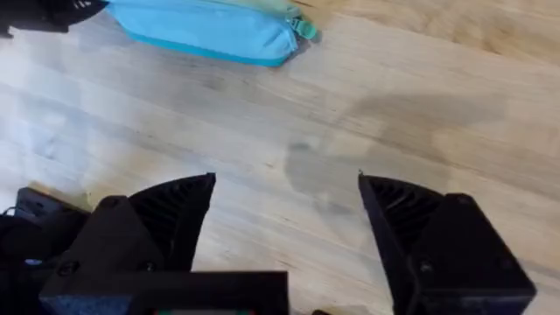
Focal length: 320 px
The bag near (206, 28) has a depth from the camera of 0.36 metres.
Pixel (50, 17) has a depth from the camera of 0.33 metres.
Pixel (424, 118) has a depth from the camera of 0.39 metres.
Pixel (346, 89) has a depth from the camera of 0.40 metres.
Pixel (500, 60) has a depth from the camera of 0.36 metres.
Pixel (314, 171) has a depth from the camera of 0.42 metres.
